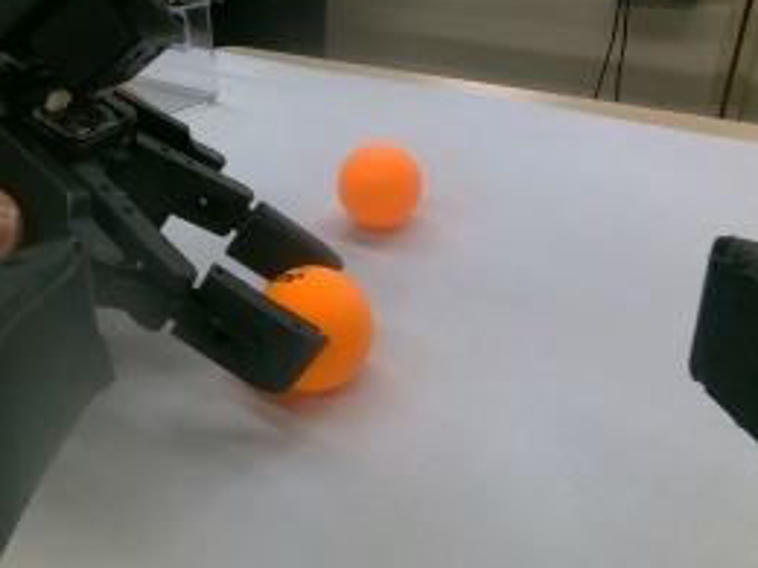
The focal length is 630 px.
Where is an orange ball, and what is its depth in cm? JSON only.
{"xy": [310, 289], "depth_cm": 19.2}
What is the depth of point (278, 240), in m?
0.237
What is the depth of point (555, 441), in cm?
18.7
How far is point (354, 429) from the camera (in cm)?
19.4
